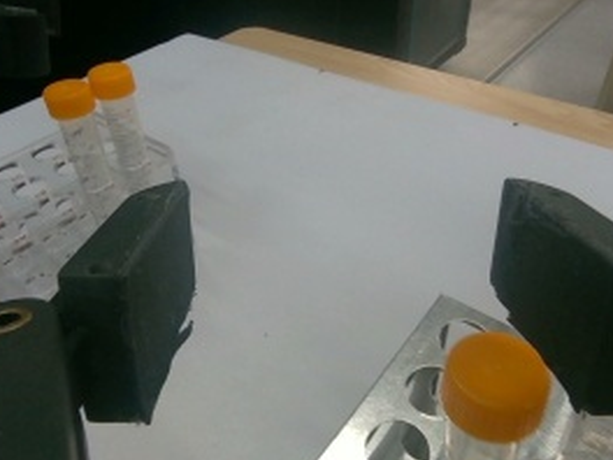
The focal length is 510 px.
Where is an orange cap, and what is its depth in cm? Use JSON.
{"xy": [495, 375], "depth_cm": 10.2}
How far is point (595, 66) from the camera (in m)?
2.147
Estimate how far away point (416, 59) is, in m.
1.766
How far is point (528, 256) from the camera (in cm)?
9.3
